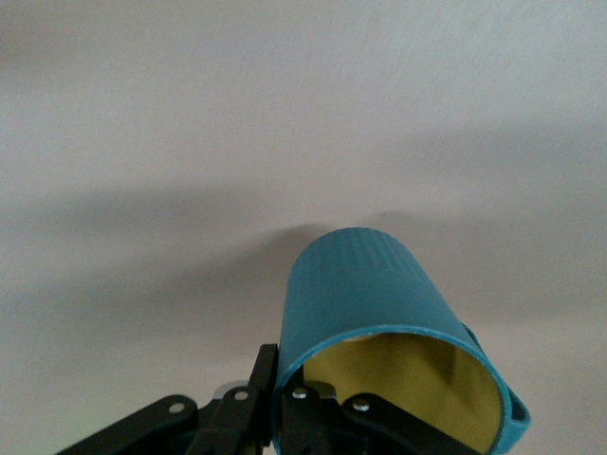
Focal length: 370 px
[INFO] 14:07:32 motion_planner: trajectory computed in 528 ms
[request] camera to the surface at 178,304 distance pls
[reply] 30.2 centimetres.
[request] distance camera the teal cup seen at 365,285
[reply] 14.5 centimetres.
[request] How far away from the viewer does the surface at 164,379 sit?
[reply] 32.7 centimetres.
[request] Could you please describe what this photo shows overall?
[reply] A black gripper is holding a blue cup with a yellow inside, tilted so that its open end faces the camera. Behind it is a plain, pale grey surface with soft shadows across it.
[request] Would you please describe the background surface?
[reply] A plain, pale grey surface.
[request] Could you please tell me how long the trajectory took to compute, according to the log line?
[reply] The trajectory was computed in 528 ms.
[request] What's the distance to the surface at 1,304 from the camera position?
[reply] 30.4 centimetres.
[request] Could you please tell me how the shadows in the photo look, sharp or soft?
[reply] Soft and blurred.
